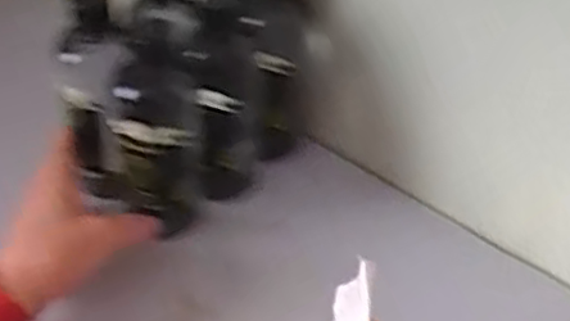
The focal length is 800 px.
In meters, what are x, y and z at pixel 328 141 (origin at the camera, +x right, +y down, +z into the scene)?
(0.035, -0.016, 0.671)

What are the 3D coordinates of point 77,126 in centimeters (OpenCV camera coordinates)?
(-15.4, -2.5, 58.8)

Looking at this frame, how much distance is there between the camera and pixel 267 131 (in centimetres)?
65.7

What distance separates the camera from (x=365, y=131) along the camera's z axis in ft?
2.177

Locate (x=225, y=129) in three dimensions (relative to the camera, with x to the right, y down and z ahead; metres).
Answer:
(-0.048, -0.025, 0.638)

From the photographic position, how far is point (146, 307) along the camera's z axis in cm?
54.4

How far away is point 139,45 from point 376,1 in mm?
191

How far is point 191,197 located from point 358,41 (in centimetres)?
17.6

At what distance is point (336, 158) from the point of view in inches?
26.55

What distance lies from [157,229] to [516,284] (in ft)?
0.848

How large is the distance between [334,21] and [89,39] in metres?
0.185

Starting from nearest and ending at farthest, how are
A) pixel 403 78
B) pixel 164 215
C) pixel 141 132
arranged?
pixel 141 132
pixel 164 215
pixel 403 78

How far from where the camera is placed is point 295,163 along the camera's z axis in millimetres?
671

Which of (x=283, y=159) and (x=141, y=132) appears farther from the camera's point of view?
(x=283, y=159)

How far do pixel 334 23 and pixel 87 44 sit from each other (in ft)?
0.612

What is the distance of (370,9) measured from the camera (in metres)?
0.608

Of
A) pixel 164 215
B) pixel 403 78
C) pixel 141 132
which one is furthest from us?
pixel 403 78

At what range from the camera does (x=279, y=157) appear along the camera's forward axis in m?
0.671

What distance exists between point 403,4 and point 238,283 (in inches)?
9.37

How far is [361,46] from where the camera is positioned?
62.6cm

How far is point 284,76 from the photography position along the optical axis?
2.019 feet

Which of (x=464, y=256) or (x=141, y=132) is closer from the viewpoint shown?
(x=141, y=132)

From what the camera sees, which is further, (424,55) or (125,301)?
(424,55)
